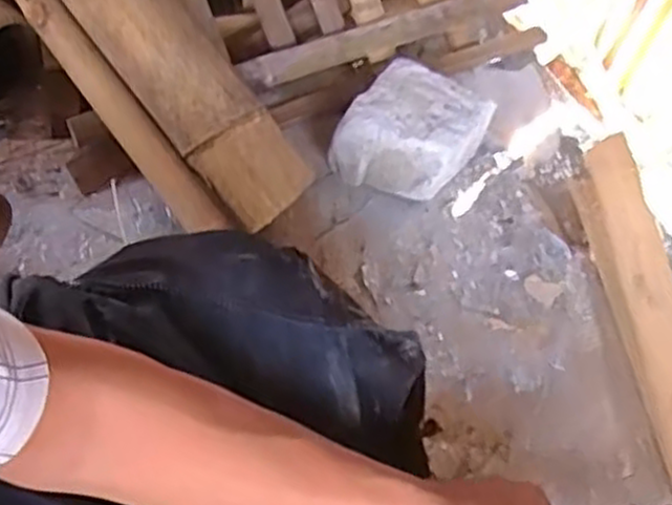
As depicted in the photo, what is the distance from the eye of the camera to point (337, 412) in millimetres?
540

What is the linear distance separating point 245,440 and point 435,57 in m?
0.63

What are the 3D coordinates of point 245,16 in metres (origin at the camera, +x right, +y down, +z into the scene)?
(-0.099, -0.258, 0.859)

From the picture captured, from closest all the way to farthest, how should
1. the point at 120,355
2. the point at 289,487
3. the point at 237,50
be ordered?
the point at 120,355 < the point at 289,487 < the point at 237,50

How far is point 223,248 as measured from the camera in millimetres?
537

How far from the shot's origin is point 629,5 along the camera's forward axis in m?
1.88

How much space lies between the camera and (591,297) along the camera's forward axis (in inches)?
32.03

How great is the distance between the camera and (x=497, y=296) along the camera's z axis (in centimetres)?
79.4

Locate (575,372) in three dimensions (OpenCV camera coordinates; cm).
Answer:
(20.6, 10.4, 76.6)

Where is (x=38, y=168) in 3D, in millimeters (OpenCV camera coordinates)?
(-296, -83, 757)

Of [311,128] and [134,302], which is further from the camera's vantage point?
[311,128]

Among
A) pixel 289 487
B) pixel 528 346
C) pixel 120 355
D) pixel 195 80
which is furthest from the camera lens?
pixel 528 346

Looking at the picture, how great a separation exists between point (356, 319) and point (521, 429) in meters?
0.23

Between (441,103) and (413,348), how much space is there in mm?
273

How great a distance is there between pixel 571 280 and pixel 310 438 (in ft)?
1.37

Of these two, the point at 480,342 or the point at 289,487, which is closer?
the point at 289,487

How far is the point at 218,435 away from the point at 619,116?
1.68 metres

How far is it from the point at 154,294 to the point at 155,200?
275 millimetres

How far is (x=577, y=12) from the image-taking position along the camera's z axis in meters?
2.00

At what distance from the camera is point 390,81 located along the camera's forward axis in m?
0.82

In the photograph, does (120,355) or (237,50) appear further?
(237,50)

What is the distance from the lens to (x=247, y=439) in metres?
0.44

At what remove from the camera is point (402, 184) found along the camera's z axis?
0.81m
